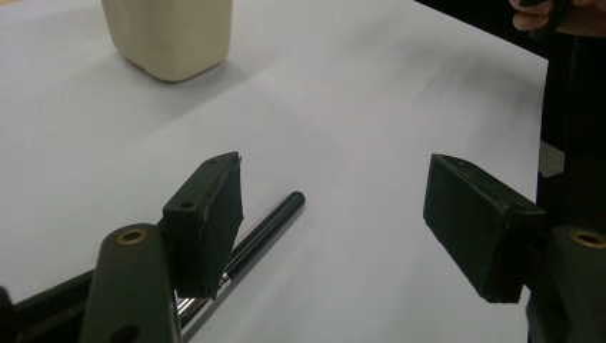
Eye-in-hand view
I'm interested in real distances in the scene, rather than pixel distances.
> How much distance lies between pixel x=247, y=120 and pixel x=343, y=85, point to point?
About 12 cm
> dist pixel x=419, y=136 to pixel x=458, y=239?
About 23 cm
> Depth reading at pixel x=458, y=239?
About 9 cm
